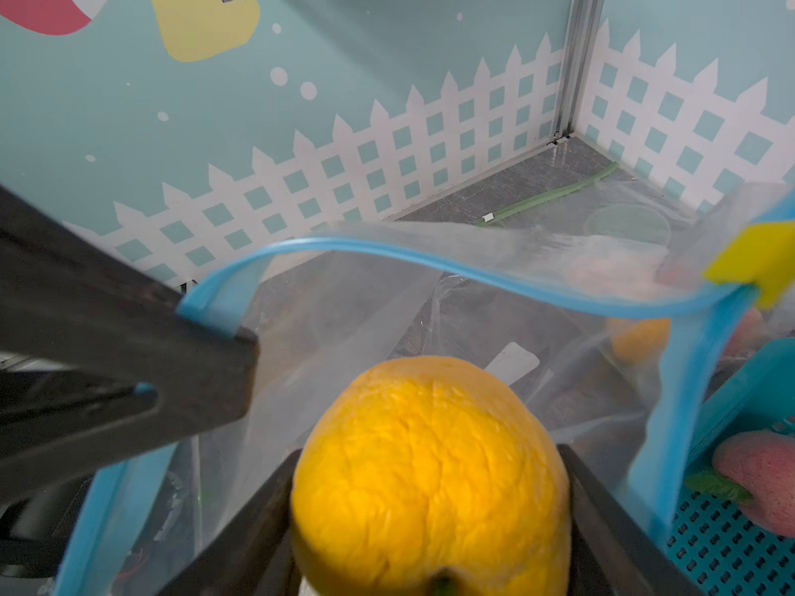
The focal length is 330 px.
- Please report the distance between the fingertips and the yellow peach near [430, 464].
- 2.2 cm
